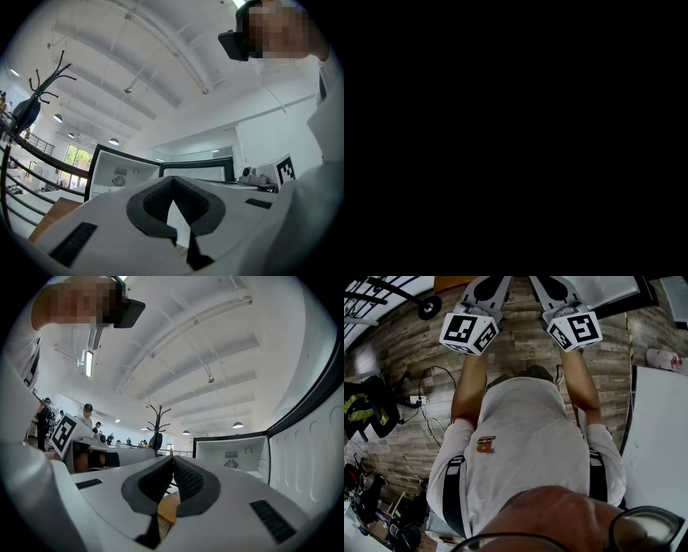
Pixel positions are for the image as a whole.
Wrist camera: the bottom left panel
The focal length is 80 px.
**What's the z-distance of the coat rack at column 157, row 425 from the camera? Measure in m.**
1.4 m

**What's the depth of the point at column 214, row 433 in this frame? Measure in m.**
6.9 m

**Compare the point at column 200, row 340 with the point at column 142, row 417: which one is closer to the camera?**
the point at column 200, row 340

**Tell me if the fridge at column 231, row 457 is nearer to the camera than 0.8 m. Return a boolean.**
true

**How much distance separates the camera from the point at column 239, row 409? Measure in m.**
4.6 m

